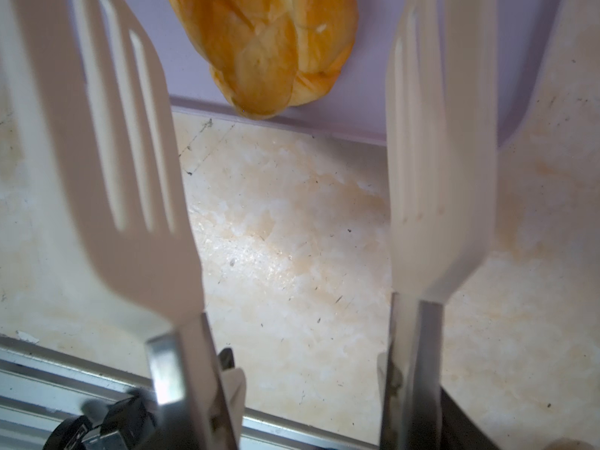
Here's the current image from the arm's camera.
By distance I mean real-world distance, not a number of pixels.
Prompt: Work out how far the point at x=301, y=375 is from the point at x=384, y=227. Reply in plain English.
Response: The straight-line distance between the point at x=301, y=375 and the point at x=384, y=227 is 0.128 m.

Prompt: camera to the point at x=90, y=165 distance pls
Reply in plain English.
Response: Along the camera's viewing axis, the point at x=90, y=165 is 0.049 m out.

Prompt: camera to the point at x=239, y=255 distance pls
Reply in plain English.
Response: The distance from the camera to the point at x=239, y=255 comes out to 0.176 m.

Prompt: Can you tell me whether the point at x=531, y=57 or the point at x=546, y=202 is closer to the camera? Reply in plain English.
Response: In this photo, of the point at x=531, y=57 and the point at x=546, y=202, the one closer to the camera is the point at x=531, y=57.

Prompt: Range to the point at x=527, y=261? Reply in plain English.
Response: From the lens, the point at x=527, y=261 is about 0.183 m away.

